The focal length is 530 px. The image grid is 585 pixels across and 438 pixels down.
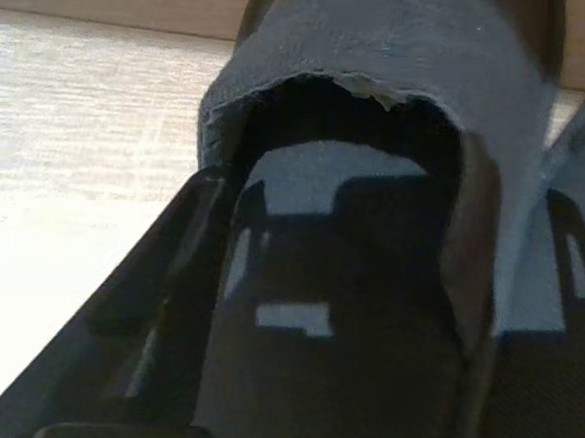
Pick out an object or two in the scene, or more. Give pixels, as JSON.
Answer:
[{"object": "slippers", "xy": [389, 38]}]

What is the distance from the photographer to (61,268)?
0.167m

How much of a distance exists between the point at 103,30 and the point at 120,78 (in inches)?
0.76

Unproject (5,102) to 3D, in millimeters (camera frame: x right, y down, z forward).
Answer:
(-89, -37, 182)

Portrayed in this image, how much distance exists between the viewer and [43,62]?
0.184 m

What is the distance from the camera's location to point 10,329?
0.539 ft

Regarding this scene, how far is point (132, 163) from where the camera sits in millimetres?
173

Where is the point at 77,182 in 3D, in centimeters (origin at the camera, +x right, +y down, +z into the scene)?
(-6.4, -1.1, 17.3)

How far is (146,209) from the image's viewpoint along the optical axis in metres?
0.169

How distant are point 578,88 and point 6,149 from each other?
0.188m

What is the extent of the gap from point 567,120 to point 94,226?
0.154m

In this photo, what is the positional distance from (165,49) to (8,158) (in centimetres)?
5.8

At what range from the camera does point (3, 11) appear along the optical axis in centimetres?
19.2

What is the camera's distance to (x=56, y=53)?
0.606 ft

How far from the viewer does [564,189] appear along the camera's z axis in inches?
4.80
